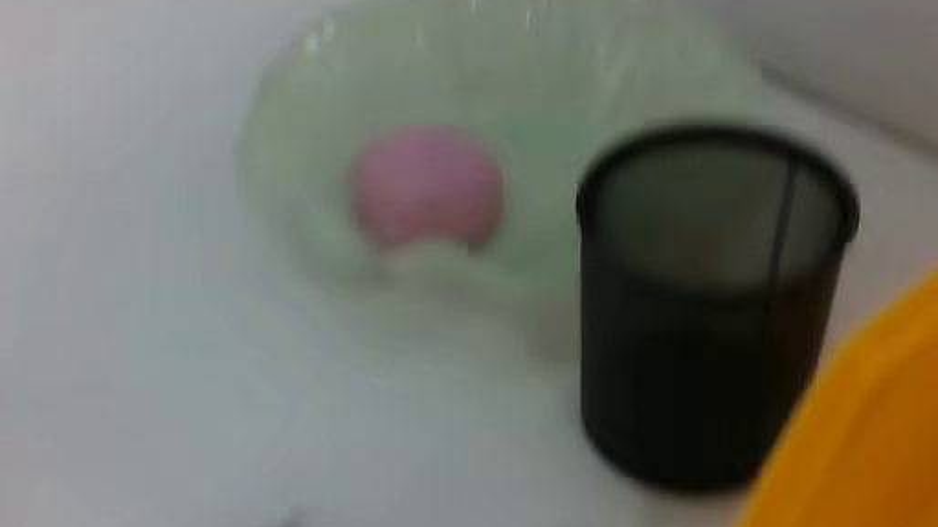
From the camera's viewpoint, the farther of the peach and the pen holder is the peach.
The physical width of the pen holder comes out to 75 millimeters.
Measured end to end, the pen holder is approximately 120 millimeters.
